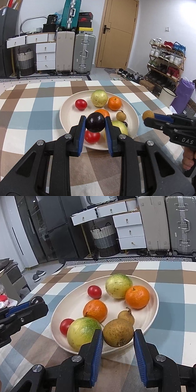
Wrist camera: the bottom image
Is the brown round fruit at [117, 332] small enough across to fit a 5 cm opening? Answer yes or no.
yes
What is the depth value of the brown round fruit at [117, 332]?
approx. 4.4 in
